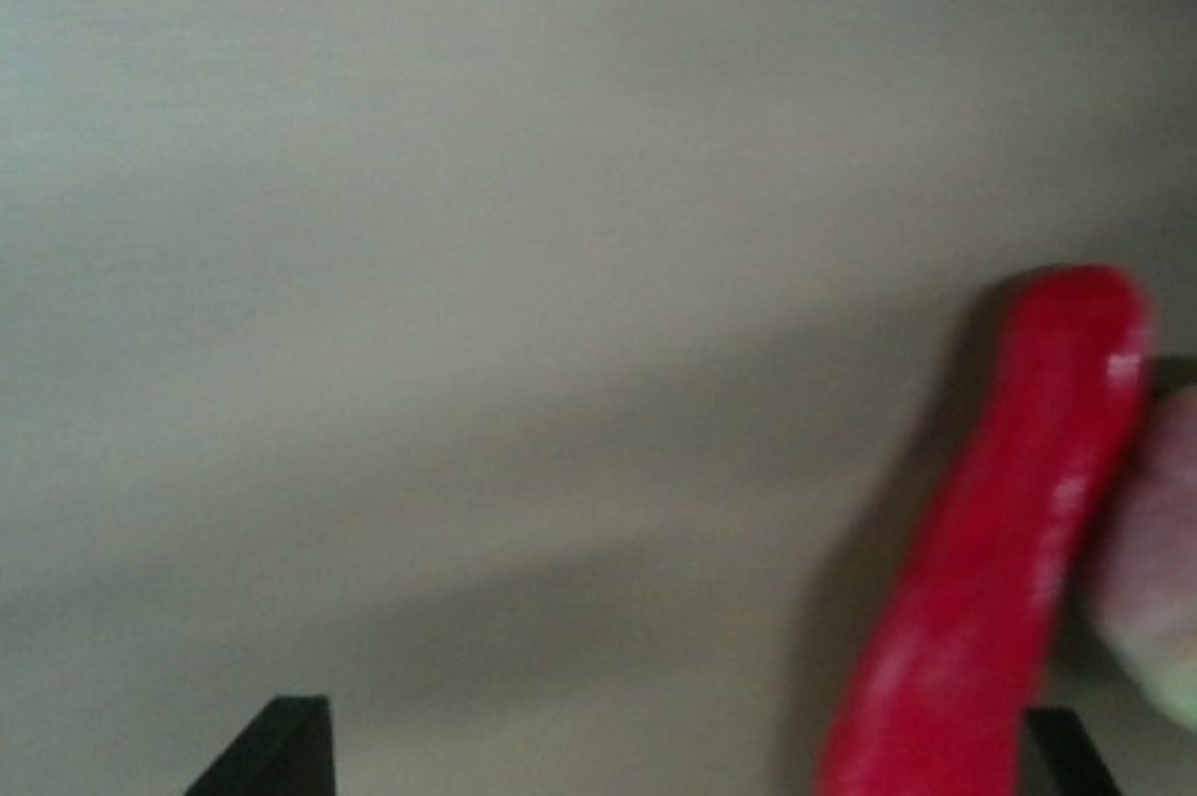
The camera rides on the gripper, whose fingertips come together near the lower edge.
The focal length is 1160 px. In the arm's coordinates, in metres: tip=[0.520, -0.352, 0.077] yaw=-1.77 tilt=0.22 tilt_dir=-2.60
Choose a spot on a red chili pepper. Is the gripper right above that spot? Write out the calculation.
Red chili pepper: at (923, 749)
Spot straight below the gripper: (639, 543)
Offset right in the image ~ 0.054 m
Offset up in the image ~ -0.038 m
Image right, in the arm's axes = (cos(yaw), sin(yaw)) = (cos(-1.77), sin(-1.77)) = (-0.198, -0.980)
Image up, in the arm's axes = (-sin(yaw), cos(yaw)) = (0.980, -0.198)
Move = offset right * image right + offset up * image up = 0.054 * (-0.198, -0.980) + (-0.038) * (0.980, -0.198) = (-0.048, -0.045) m
Goal = tip + move = (0.520, -0.352) + (-0.048, -0.045) = (0.472, -0.397) m
Length of the move = sqrt((-0.048)**2 + (-0.045)**2) = 0.066 m
Lined up (within 0.02 m)? 0.066 >= 0.02, so no
